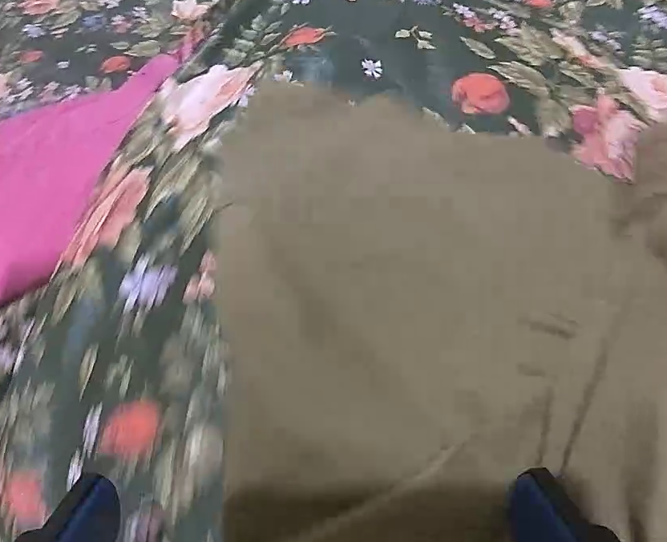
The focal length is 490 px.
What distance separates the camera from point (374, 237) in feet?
0.457

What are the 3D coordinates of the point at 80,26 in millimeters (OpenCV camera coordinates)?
(-248, -258, 406)

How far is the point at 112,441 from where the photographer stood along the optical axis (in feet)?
0.492

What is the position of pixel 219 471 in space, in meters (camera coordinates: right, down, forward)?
(-0.032, 0.056, 0.128)

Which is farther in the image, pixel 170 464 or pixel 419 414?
pixel 170 464

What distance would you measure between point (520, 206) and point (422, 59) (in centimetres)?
11.4

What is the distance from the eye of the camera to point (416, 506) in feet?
0.327

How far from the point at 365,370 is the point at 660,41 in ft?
1.070

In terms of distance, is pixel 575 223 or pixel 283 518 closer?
pixel 283 518

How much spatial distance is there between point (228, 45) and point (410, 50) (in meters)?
0.094

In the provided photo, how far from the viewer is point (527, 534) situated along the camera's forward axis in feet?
0.284

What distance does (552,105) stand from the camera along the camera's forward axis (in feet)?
0.722

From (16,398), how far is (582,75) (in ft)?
1.053

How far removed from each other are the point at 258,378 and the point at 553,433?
0.075 m

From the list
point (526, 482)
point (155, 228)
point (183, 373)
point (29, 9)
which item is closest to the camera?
point (526, 482)

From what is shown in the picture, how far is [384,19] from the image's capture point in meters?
0.228

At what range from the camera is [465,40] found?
225 mm

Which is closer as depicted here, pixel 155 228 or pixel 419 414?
pixel 419 414

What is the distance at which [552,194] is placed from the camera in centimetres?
14.4

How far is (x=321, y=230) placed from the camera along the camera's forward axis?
0.142 m

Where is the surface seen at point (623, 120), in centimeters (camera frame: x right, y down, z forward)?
(15.3, -8.5, 22.2)

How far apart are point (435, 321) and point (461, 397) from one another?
0.021 meters

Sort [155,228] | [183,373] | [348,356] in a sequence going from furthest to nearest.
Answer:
[155,228] → [183,373] → [348,356]
